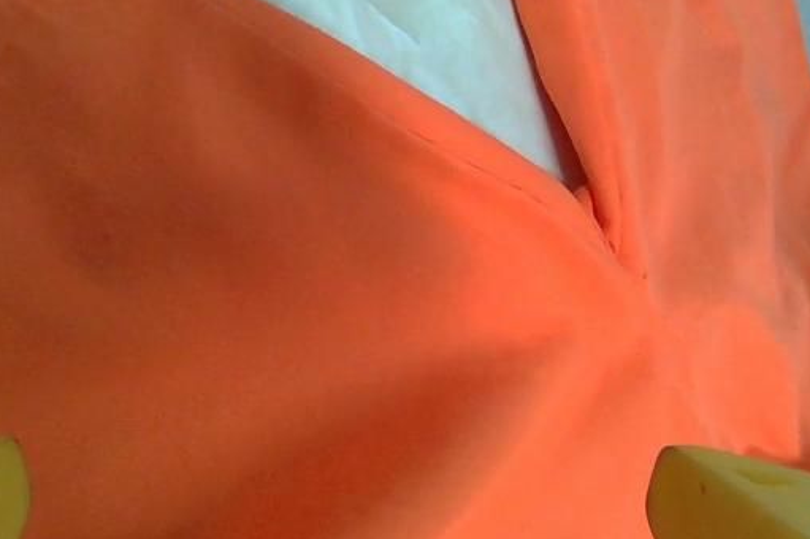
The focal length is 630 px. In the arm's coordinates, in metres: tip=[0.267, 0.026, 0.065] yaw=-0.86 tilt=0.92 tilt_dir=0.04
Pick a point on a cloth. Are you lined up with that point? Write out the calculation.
Cloth: at (317, 360)
Spot straight below the gripper: (192, 446)
Error right in the picture ≈ 0.032 m
Error up in the picture ≈ 0.019 m
Picture right, in the arm's axes = (cos(yaw), sin(yaw)) = (cos(-0.86), sin(-0.86)) = (0.652, -0.758)
Picture up, in the arm's axes = (-sin(yaw), cos(yaw)) = (0.758, 0.652)
Move = error right · picture right + error up · picture up = 0.032 · (0.652, -0.758) + 0.019 · (0.758, 0.652) = (0.035, -0.012) m
Goal = tip + move = (0.267, 0.026) + (0.035, -0.012) = (0.302, 0.014) m
Distance to move = √(0.035² + (-0.012)²) = 0.037 m
Lined up (within 0.02 m)? 0.037 ≥ 0.02, so no
